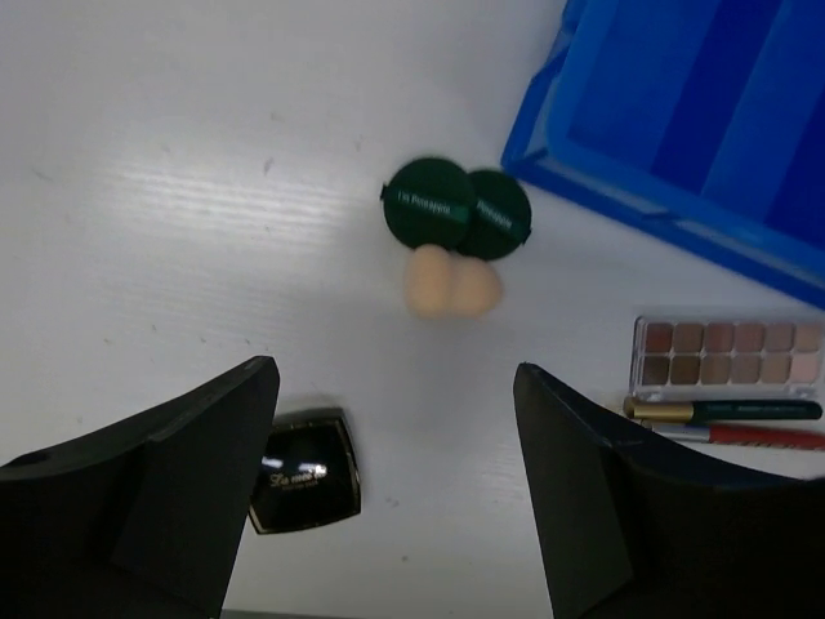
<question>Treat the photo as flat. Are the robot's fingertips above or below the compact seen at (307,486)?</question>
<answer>above</answer>
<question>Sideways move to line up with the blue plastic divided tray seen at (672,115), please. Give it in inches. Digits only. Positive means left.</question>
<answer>-6</answer>
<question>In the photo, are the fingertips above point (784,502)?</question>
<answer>yep</answer>
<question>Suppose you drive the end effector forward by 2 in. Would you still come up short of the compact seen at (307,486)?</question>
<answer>nope</answer>
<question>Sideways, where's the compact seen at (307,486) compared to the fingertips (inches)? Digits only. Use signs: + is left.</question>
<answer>+2</answer>
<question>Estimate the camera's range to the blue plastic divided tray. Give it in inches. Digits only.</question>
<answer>11</answer>
